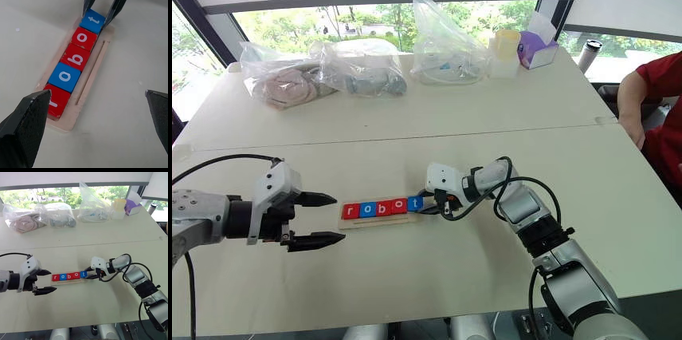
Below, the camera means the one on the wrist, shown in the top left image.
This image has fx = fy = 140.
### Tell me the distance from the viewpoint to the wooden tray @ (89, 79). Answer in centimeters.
17.8 cm

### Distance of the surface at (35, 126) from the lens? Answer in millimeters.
73 mm

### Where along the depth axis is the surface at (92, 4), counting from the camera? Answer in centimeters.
23.1 cm

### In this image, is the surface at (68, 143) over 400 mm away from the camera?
no

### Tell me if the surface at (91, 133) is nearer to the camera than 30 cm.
yes

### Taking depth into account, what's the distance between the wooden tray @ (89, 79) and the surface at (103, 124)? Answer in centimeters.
5.8 cm

